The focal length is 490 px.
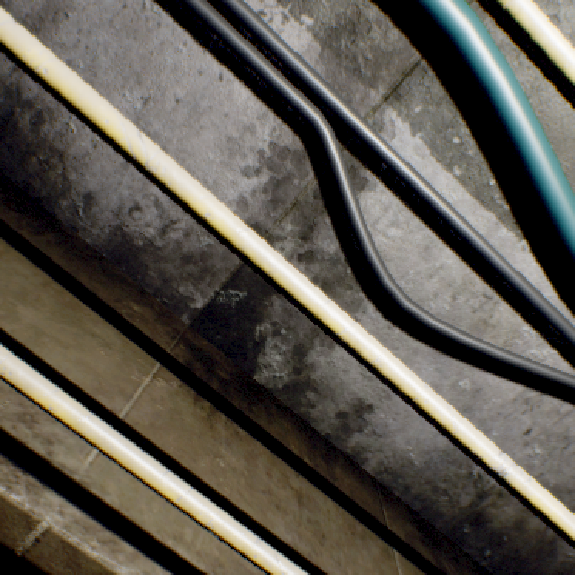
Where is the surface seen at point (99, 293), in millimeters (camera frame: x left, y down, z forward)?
(747, 33, 1940)

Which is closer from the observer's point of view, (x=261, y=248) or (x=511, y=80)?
(x=261, y=248)

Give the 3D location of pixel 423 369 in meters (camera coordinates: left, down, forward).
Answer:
(-0.64, 0.40, 2.35)

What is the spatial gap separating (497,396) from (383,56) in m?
1.60

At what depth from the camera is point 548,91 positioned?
204 centimetres

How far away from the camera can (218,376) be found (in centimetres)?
211

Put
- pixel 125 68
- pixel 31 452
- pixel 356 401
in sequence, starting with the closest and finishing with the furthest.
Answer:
pixel 31 452, pixel 125 68, pixel 356 401

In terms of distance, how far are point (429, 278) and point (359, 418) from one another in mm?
763

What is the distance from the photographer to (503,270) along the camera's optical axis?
2132mm

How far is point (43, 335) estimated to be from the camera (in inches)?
57.9

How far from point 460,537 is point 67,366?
224cm

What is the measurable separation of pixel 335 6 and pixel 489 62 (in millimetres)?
618

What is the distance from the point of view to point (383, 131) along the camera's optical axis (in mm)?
2109

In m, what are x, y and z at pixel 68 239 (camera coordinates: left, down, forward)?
(0.95, -0.20, 2.13)

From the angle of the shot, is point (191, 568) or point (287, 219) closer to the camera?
point (191, 568)

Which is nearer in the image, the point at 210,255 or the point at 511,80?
the point at 511,80

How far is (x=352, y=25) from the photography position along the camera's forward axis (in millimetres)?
2022

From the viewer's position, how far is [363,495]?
86.8 inches

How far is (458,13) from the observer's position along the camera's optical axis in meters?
1.86

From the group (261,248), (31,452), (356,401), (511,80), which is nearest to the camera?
(261,248)

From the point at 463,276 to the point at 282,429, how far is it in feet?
3.46

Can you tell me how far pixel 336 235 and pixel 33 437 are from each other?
148cm

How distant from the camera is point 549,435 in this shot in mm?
2406
